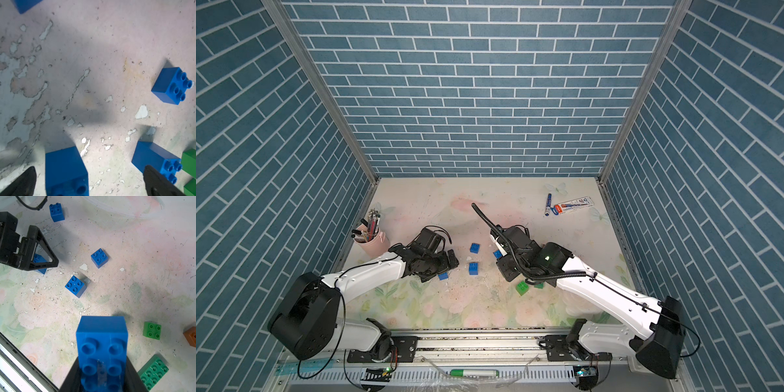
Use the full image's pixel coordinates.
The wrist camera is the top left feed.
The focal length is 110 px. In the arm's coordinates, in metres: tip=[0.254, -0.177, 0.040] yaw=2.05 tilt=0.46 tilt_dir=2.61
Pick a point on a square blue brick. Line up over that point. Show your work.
Square blue brick: pixel (65, 171)
Spot straight below the gripper: (80, 148)
Offset right in the picture: about -0.020 m
Offset up in the picture: about 0.003 m
Picture right, in the arm's axes = (cos(yaw), sin(yaw)) = (cos(2.05), sin(2.05)) = (-0.461, 0.887)
Picture up, in the arm's axes = (-sin(yaw), cos(yaw)) = (-0.887, -0.461)
Move = offset right * picture right + offset up * picture up = -0.020 * (-0.461, 0.887) + 0.003 * (-0.887, -0.461) = (0.007, -0.019) m
Goal = tip + move = (0.254, -0.177) + (0.007, -0.019) = (0.261, -0.196) m
Distance to move = sqrt(0.007^2 + (-0.019)^2) = 0.02025 m
Lined up to begin with (within 0.02 m)? 0.02025 >= 0.02, so no
